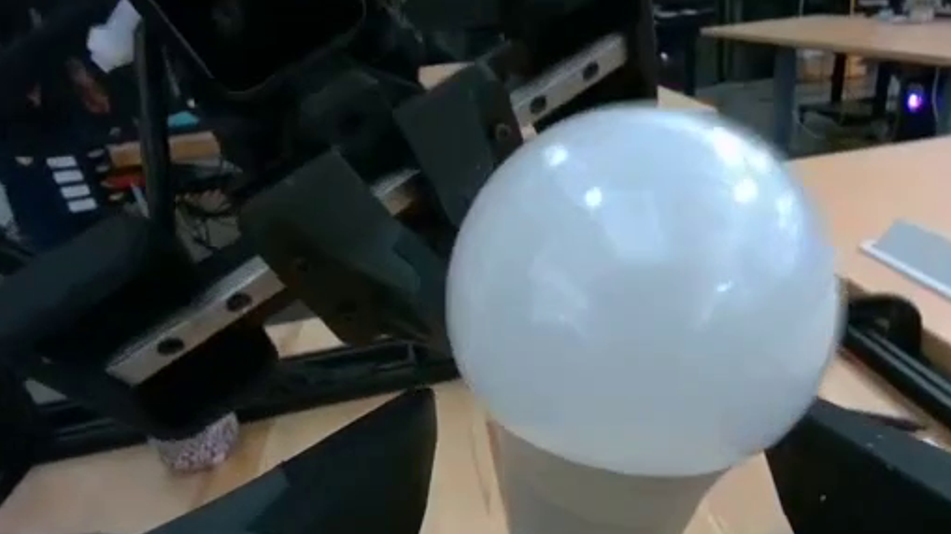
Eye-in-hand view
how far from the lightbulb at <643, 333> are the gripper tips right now 44 millimeters
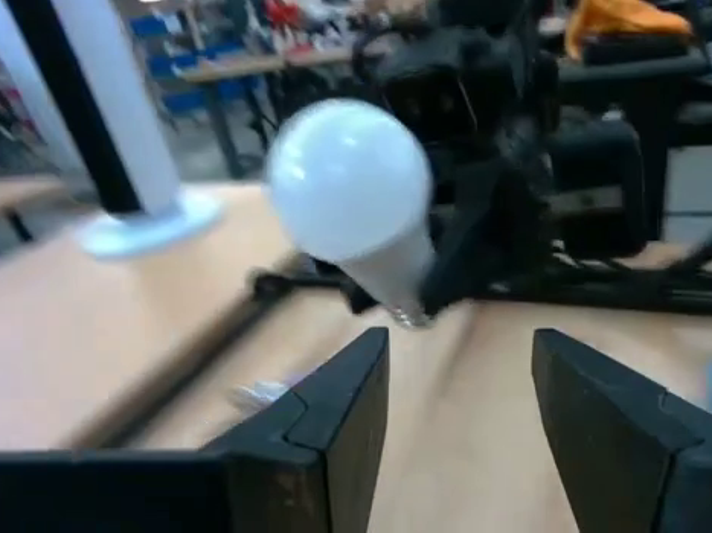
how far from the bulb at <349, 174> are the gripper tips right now 75 millimeters
